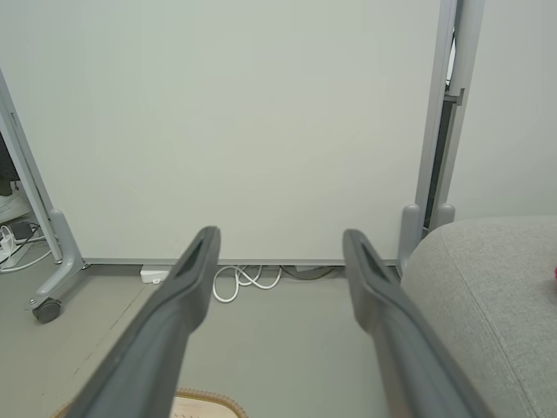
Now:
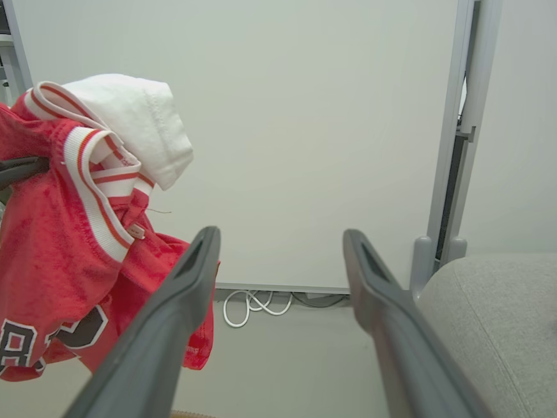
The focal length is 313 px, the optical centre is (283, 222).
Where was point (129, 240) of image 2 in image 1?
moved
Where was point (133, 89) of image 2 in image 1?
moved
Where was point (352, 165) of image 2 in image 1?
[337, 133]
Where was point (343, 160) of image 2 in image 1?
[329, 128]
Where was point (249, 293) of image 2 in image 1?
[238, 268]
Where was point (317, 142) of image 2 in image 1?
[301, 110]
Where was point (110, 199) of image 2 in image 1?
moved
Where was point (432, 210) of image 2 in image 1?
[420, 178]
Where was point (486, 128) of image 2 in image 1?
[475, 91]
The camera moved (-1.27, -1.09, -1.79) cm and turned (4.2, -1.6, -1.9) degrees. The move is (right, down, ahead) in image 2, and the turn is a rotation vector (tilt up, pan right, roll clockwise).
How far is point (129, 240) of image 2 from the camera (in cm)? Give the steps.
Match in image 1: it moved, so can't triangulate
Depth ≈ 19.9 cm
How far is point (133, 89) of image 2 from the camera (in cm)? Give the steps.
Match in image 1: it moved, so can't triangulate
Depth ≈ 18.9 cm
